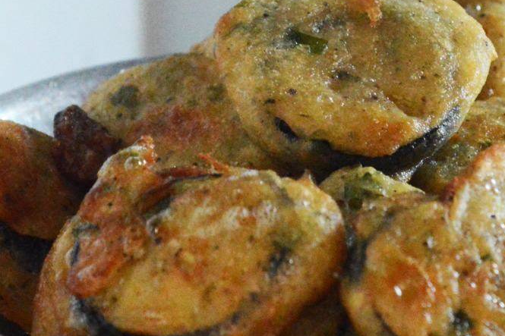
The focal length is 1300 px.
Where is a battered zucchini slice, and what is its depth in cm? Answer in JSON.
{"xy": [184, 270], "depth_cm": 24.4}
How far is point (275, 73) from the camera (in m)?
0.281
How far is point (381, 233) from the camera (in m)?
0.245
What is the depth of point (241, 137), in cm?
29.3
